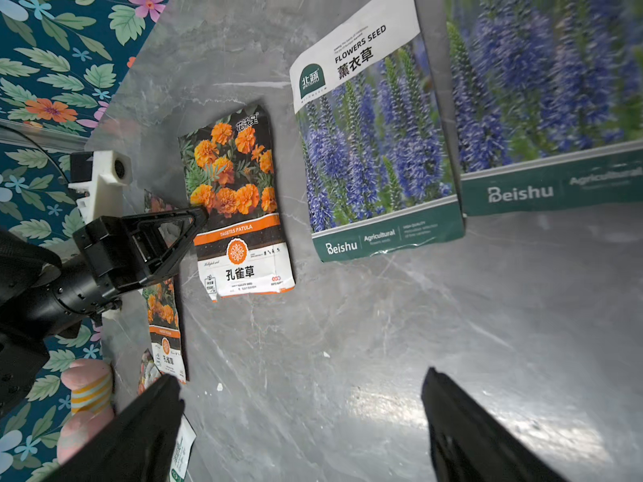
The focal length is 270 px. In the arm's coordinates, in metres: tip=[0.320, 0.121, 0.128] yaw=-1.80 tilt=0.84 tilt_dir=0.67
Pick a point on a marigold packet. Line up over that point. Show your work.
Marigold packet: pixel (244, 263)
Where the gripper would land: (414, 321)
Error right in the image ≈ -0.156 m
Error up in the image ≈ 0.029 m
Image right, in the arm's axes = (cos(yaw), sin(yaw)) = (cos(-1.80), sin(-1.80)) = (-0.227, -0.974)
Image up, in the arm's axes = (-sin(yaw), cos(yaw)) = (0.974, -0.227)
Move = error right · image right + error up · image up = -0.156 · (-0.227, -0.974) + 0.029 · (0.974, -0.227) = (0.064, 0.145) m
New position = tip + move = (0.320, 0.121) + (0.064, 0.145) = (0.384, 0.266) m
Length of the move = √(0.064² + 0.145²) = 0.158 m
Lined up already (within 0.02 m)? 0.158 ≥ 0.02, so no
